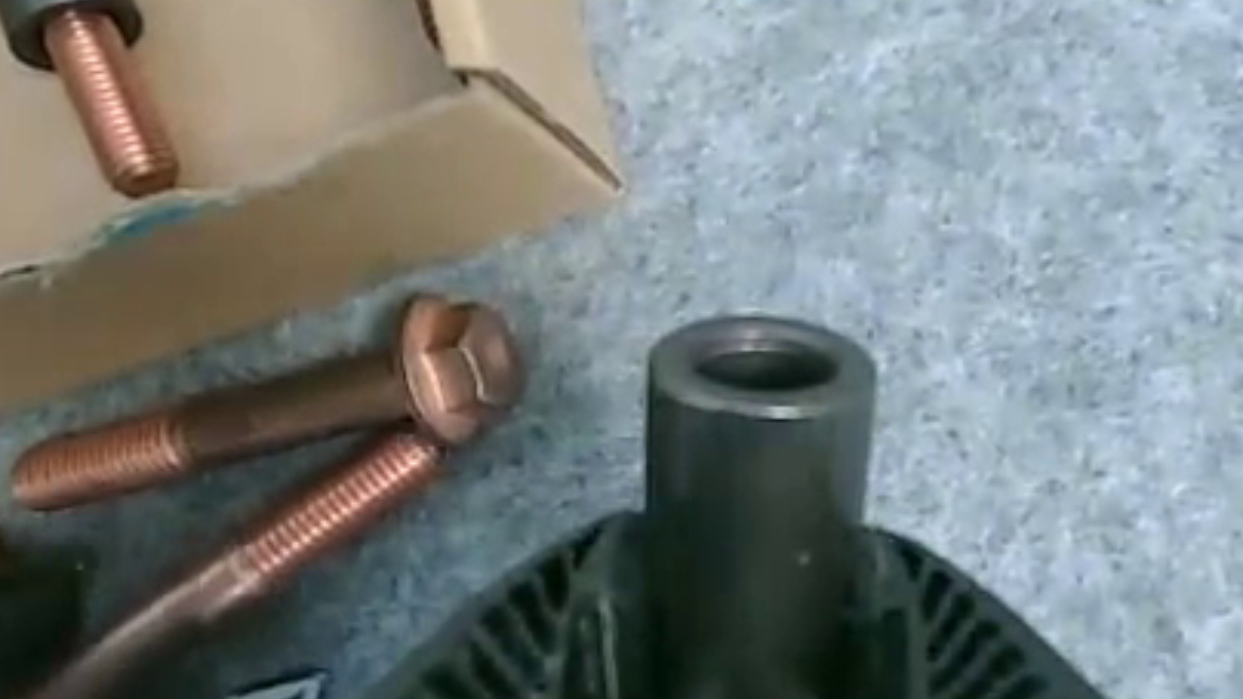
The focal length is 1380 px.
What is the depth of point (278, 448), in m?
0.193
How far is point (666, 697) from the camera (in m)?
0.117
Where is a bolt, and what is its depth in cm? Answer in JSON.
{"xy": [444, 377], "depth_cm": 18.2}
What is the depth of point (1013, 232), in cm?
18.8
